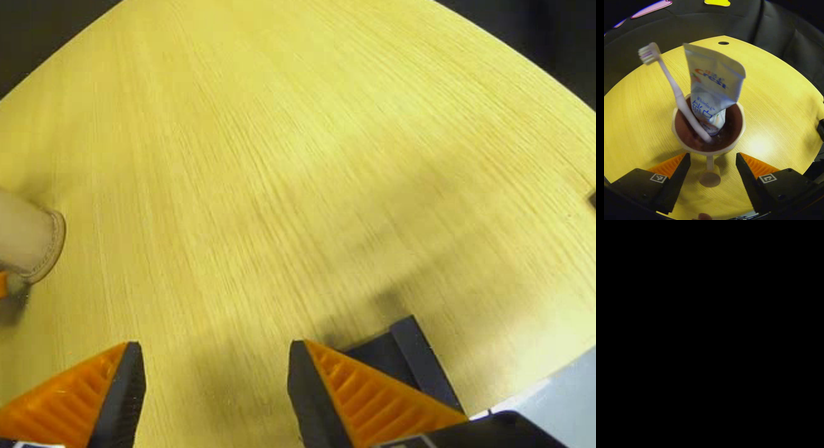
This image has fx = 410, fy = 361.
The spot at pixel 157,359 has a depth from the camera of 24.2cm.
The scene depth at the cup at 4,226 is 27.8cm.
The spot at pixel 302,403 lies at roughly 12.3cm from the camera.
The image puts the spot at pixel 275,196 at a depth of 26.4cm.
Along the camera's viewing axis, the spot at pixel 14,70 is 54.5cm out.
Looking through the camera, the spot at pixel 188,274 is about 26.2cm away.
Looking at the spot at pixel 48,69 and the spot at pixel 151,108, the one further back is the spot at pixel 48,69.
